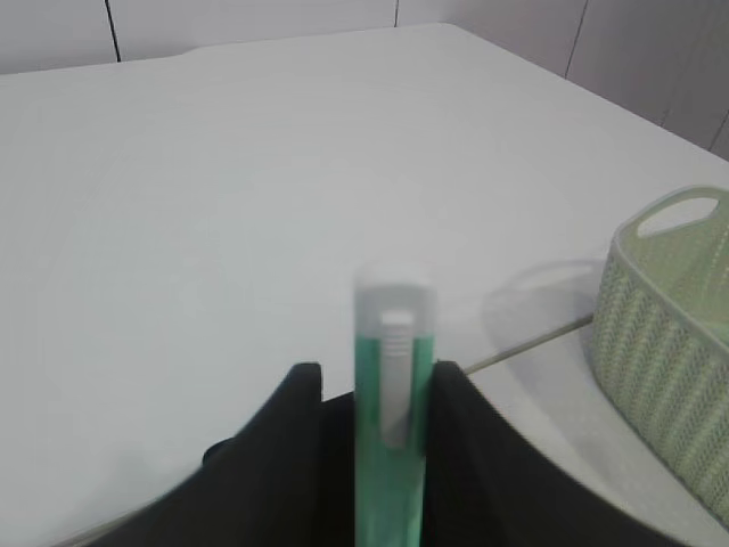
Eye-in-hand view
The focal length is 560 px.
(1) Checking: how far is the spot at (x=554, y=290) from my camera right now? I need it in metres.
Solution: 0.396
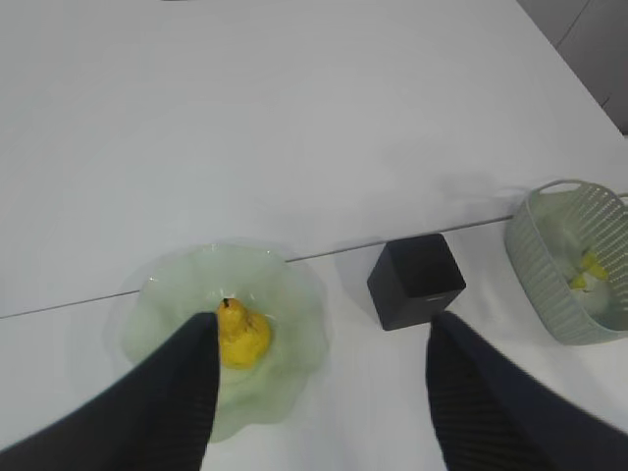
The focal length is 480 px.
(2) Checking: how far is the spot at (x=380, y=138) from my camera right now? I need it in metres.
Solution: 0.793
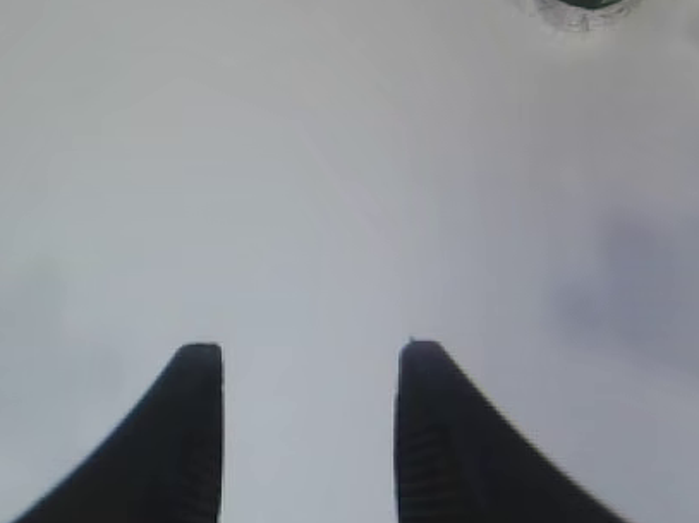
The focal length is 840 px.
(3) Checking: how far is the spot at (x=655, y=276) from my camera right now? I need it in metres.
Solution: 0.444
